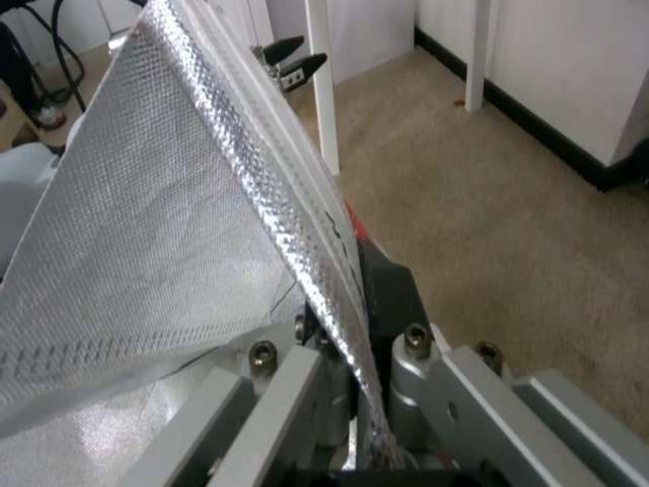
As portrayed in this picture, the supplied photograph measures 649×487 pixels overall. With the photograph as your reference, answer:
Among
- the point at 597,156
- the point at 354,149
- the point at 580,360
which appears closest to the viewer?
the point at 580,360

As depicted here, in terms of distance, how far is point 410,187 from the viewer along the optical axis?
3.220 feet

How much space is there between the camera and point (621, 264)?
28.88 inches

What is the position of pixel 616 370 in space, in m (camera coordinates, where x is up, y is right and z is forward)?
(-0.182, 0.552, 0.621)

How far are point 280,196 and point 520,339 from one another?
737mm

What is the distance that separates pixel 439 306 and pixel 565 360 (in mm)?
248

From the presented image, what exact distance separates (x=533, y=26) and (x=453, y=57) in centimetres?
36.9

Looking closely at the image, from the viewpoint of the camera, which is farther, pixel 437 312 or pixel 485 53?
pixel 485 53

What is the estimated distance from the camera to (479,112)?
1.101 meters

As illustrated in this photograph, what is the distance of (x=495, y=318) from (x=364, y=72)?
98.4 cm

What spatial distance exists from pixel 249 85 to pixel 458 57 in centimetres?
135.2

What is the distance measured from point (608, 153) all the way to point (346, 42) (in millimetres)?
956

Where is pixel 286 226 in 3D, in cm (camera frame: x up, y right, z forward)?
(0.3, -1.1, 8.7)

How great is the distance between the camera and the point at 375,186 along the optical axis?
3.330ft

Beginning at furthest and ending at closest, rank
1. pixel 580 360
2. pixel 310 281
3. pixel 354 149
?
pixel 354 149 → pixel 580 360 → pixel 310 281

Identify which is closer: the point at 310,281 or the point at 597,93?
the point at 310,281

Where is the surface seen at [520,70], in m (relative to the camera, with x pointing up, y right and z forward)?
(0.401, 0.589, 0.992)

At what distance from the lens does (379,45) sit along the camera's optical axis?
1425 millimetres

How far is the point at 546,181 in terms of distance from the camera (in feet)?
2.935

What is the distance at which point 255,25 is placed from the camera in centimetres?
121.5

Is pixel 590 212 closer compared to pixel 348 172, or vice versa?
pixel 590 212

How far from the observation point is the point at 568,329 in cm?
67.7

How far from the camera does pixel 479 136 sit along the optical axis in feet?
3.409
